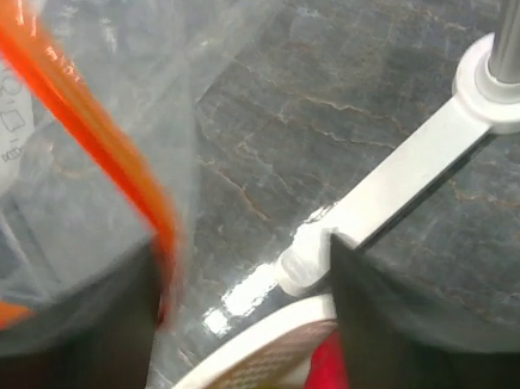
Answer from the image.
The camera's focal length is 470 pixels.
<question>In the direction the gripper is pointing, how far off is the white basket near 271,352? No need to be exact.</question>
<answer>Approximately 0.01m.</answer>
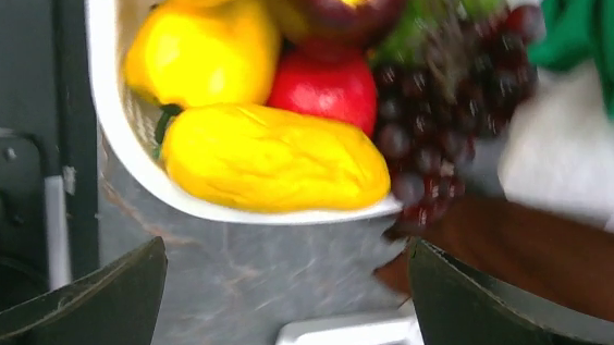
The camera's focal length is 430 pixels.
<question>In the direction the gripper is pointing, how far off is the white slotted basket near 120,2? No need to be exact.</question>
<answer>Approximately 0.09m.</answer>
